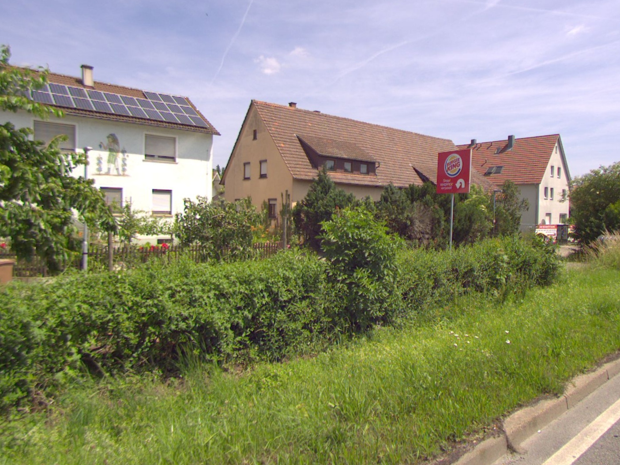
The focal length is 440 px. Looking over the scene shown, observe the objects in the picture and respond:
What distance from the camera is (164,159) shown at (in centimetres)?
2416

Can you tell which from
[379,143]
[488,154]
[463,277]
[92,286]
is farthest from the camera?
[488,154]

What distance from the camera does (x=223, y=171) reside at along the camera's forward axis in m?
36.5

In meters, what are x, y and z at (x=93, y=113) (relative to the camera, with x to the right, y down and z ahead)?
(-10.40, -5.56, 21.64)

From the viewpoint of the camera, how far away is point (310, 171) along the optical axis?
29.8 metres

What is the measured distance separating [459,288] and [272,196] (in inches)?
918

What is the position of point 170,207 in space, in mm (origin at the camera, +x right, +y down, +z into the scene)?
(-7627, -1357, 24404)

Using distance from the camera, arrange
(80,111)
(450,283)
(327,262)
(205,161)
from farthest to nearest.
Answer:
(205,161) > (80,111) > (450,283) > (327,262)

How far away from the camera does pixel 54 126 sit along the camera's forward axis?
21.1 metres

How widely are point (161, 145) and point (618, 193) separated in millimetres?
26002

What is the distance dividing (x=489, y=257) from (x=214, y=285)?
6.76 metres

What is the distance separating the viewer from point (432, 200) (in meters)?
24.7

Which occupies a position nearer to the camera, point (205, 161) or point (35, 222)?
point (35, 222)

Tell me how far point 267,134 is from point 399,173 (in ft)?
37.6

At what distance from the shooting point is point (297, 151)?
101ft

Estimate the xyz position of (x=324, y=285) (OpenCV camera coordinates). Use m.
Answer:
(0.22, 0.77, 6.60)

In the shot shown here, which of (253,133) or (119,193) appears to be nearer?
(119,193)

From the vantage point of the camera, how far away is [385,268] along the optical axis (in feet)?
22.2

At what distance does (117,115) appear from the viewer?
2236 centimetres

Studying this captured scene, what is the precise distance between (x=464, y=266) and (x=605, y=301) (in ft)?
9.45

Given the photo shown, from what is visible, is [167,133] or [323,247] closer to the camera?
[323,247]

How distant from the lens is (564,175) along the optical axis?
52070 millimetres

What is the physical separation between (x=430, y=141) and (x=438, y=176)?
116 ft
